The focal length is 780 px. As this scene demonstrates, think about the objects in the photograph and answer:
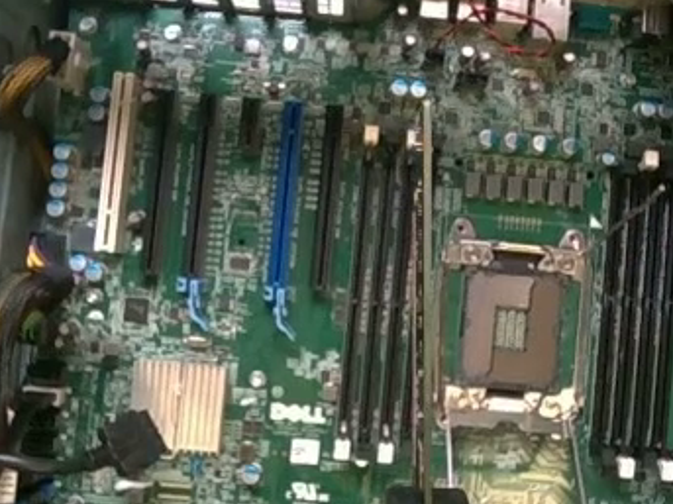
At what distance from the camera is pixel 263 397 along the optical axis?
1.245 feet

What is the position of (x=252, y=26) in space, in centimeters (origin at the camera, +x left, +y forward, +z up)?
(4.2, 38.2, 11.3)

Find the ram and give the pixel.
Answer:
(422,273)

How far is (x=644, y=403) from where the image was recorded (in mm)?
377

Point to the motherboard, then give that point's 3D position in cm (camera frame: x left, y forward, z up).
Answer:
(269, 410), at (3.2, 38.0, -7.7)

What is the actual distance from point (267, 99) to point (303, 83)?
0.019 m

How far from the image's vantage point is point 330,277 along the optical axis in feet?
1.245

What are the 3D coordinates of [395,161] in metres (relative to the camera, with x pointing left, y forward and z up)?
(-0.029, 0.378, 0.045)

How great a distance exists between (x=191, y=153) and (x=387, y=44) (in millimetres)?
112

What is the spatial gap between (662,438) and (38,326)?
0.981ft

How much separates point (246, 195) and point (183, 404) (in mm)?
104

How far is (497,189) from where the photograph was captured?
374 mm

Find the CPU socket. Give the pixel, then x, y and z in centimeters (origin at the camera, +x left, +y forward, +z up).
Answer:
(505, 322), at (-8.3, 37.9, -3.5)

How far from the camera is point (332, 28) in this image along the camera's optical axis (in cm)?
38.2

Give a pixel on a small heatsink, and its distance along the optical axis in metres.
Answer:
(181, 399), 0.369 metres

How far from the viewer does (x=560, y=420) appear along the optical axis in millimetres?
372

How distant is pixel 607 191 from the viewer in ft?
1.248

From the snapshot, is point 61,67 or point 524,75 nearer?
point 61,67

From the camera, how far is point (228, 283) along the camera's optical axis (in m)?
0.380
